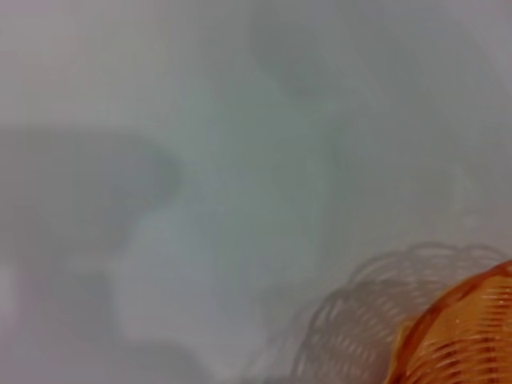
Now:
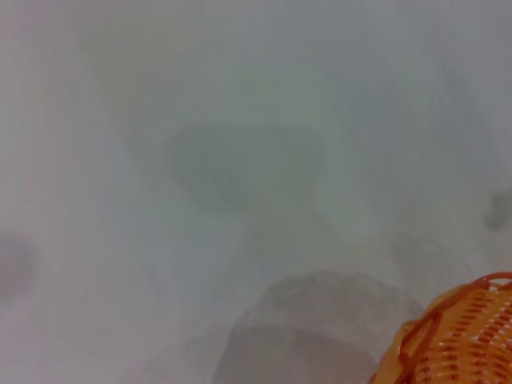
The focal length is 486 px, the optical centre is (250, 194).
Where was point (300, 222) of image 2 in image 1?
[437, 52]
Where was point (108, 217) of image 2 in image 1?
[230, 55]
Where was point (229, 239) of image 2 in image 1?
[358, 75]
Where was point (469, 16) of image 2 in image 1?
out of view
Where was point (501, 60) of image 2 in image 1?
out of view
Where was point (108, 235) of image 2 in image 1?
[232, 75]
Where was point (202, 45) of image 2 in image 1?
out of view
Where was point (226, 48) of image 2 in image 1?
out of view
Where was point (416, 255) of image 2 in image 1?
out of view
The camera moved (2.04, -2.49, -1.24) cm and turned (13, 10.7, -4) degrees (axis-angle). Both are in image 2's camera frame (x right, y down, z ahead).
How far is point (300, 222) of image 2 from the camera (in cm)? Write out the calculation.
Match in image 1: (437, 52)
Lens distortion: small
With the camera's turn undone = (437, 52) rotated by (-13, -10.7, 4) degrees = (339, 180)
Shift in y = 180 − 222 = -42 px
Pixels from centre = 180 − 194 = -14 px
Depth = (focal length × move down − pixels from centre × move ahead) ÷ shift = (486 × (-2.49) − (-14) × (-1.24)) ÷ (-42) = (-1210.14 − 17.36) ÷ (-42) = -1227.5 ÷ (-42) = 29.2 cm
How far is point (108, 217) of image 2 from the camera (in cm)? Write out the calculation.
Match in image 1: (230, 55)
Lens distortion: small
With the camera's turn undone = (230, 55) rotated by (-13, -10.7, 4) degrees = (145, 163)
Shift in y = 163 − 217 = -54 px
Pixels from centre = 163 − 194 = -31 px
Depth = (focal length × move down − pixels from centre × move ahead) ÷ shift = (486 × (-2.49) − (-31) × (-1.24)) ÷ (-54) = (-1210.14 − 38.44) ÷ (-54) = -1248.58 ÷ (-54) = 23.1 cm
